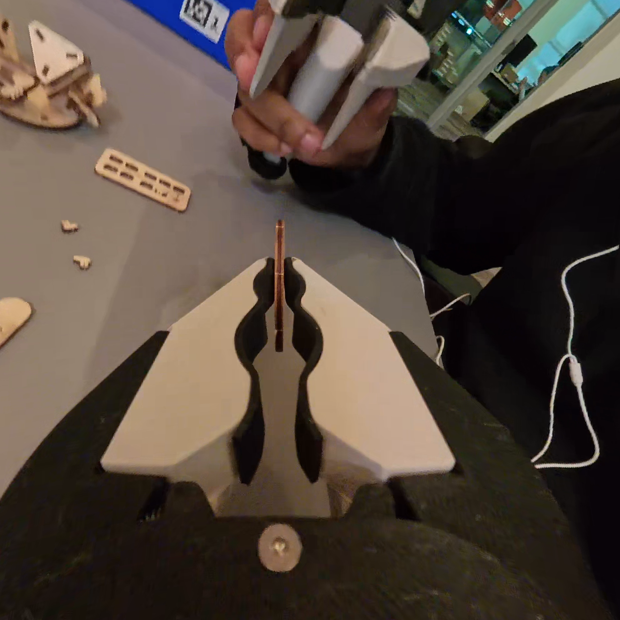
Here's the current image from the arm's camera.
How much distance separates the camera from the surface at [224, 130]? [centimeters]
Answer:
30.5 cm.
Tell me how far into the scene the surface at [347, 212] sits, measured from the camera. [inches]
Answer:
It's roughly 13.5 in from the lens.
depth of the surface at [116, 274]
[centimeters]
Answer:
17.5 cm, roughly.
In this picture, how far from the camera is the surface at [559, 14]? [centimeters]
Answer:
369.1 cm, roughly.
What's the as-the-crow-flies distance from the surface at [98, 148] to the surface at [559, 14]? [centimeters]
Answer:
They're about 518.2 cm apart.
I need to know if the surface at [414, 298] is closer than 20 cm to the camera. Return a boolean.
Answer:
false
